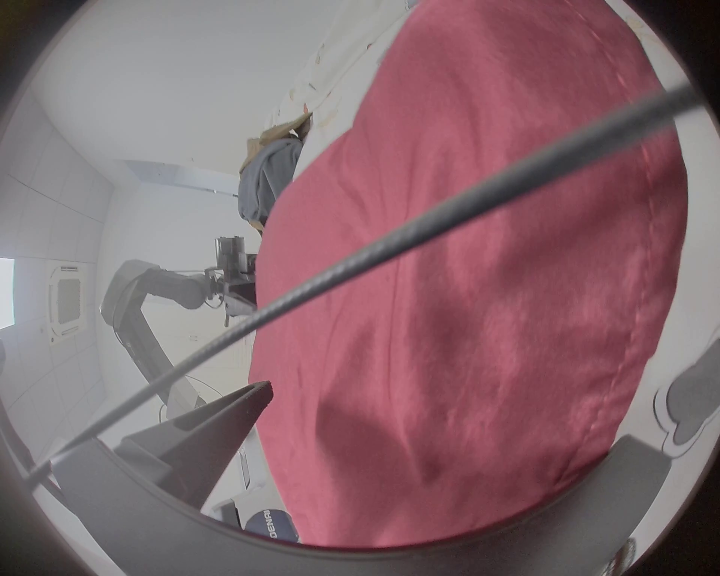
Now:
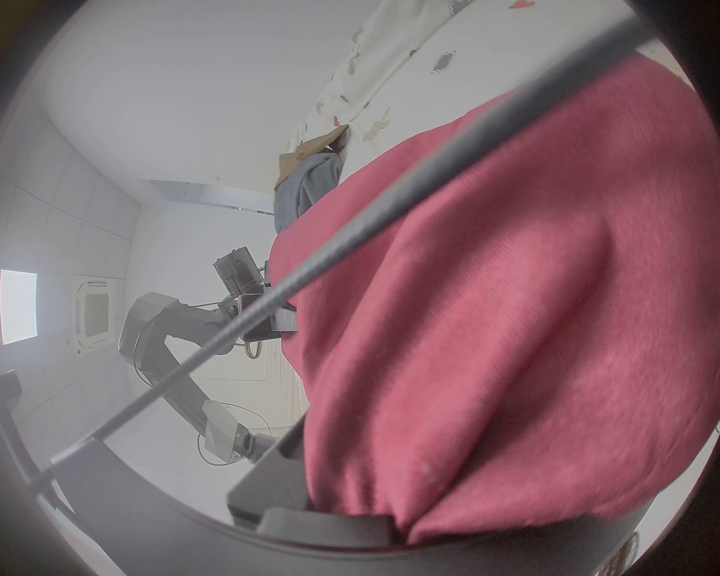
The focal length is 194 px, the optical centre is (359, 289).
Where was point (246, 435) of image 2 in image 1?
[203, 406]
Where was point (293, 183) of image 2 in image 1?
[254, 167]
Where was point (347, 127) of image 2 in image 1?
[311, 114]
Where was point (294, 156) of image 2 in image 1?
[258, 141]
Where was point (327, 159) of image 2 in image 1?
[288, 145]
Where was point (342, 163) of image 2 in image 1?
[300, 149]
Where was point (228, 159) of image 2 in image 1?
[203, 141]
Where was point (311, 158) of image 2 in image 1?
[273, 143]
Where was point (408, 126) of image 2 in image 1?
[347, 115]
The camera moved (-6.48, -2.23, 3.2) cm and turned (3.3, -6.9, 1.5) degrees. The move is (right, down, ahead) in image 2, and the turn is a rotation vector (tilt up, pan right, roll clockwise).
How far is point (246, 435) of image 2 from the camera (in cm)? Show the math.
Match in image 1: (203, 406)
Lens distortion: too large to triangulate
Depth: about 35.4 cm
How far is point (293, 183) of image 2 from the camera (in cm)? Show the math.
Match in image 1: (254, 167)
Lens distortion: too large to triangulate
Depth: about 45.5 cm
